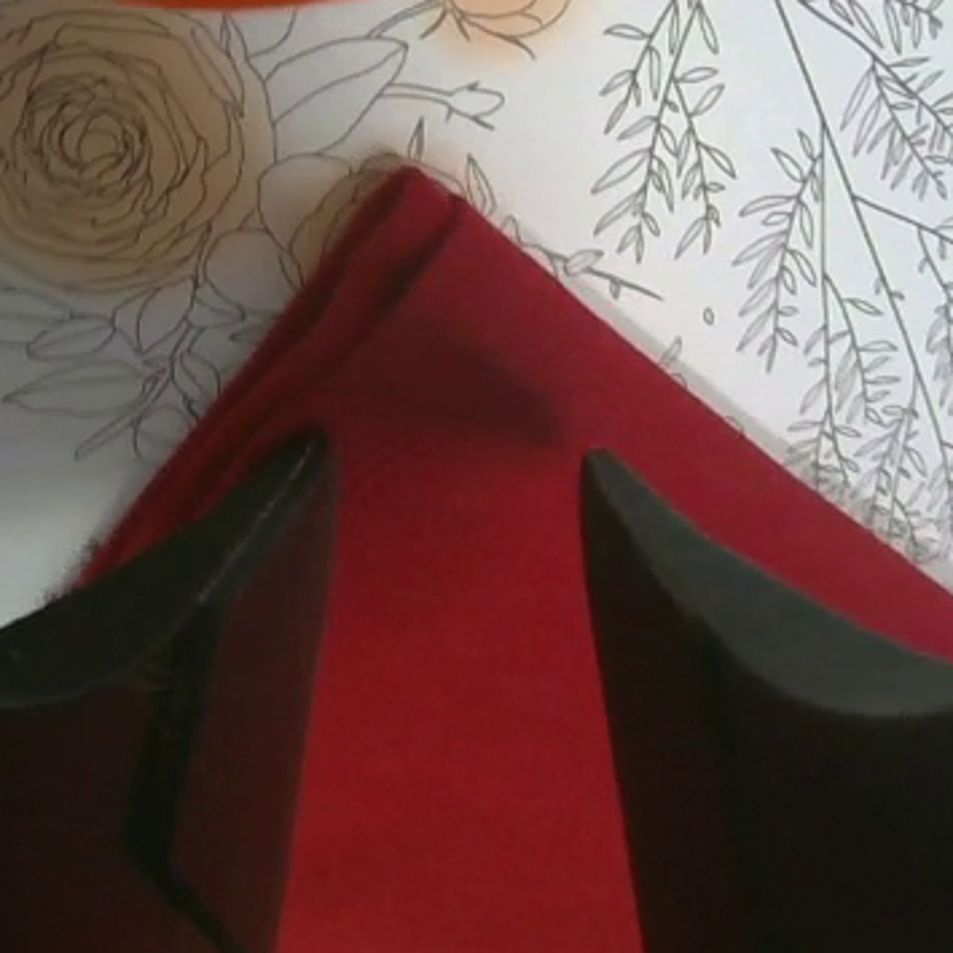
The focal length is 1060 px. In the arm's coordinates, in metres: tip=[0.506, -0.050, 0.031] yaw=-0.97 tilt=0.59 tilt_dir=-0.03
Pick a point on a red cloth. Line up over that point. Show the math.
Red cloth: at (457, 846)
Going straight down, the gripper lands at: (422, 433)
Offset right in the image ≈ 0.004 m
Offset up in the image ≈ -0.085 m
Image right, in the arm's axes = (cos(yaw), sin(yaw)) = (cos(-0.97), sin(-0.97)) = (0.565, -0.825)
Image up, in the arm's axes = (-sin(yaw), cos(yaw)) = (0.825, 0.565)
Move = offset right × image right + offset up × image up = 0.004 × (0.565, -0.825) + (-0.085) × (0.825, 0.565) = (-0.068, -0.051) m
Target = tip + move = (0.506, -0.050) + (-0.068, -0.051) = (0.438, -0.101) m
Distance to move = √((-0.068)² + (-0.051)²) = 0.085 m
Lined up before the move (within 0.02 m)? 0.085 ≥ 0.02, so no
